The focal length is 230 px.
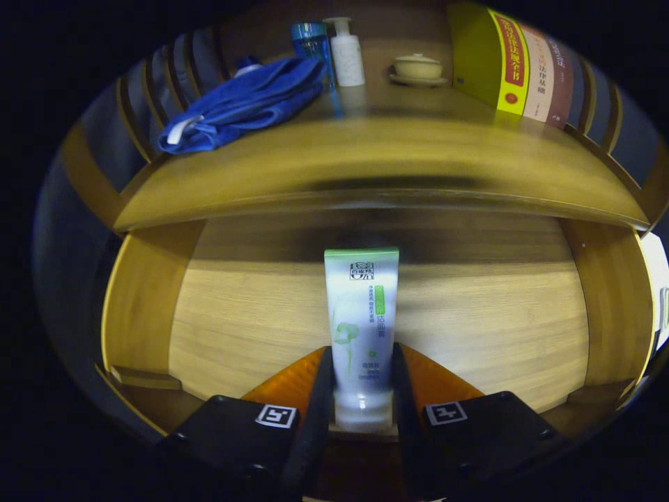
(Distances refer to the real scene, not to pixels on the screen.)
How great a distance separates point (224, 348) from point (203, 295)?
0.089 meters

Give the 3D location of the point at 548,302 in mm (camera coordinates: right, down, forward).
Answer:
(228, 61, 157)

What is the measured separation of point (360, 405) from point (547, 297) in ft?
0.749

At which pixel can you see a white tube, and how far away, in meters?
(361, 328), 0.119 meters

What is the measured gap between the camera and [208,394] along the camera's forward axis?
17.8 cm

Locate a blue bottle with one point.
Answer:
[311, 42]

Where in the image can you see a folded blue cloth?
[245, 104]

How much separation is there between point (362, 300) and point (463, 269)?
0.486ft

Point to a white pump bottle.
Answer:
[347,51]

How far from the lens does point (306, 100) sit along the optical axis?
223 mm

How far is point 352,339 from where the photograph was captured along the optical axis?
119 mm

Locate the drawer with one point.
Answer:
(141, 307)

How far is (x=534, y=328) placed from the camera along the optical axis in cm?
14.9

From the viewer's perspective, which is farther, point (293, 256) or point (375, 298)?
point (293, 256)

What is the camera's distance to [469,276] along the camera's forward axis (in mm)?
202

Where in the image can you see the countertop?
[385,168]

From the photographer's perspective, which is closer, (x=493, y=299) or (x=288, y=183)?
(x=288, y=183)

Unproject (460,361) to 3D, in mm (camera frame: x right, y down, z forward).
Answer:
(109, 113, 157)

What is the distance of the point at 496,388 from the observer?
12.9 centimetres

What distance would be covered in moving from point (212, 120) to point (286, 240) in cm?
18.8

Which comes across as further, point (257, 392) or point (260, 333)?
point (260, 333)

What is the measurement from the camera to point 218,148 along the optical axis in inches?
7.70

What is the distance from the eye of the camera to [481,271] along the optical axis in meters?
0.201
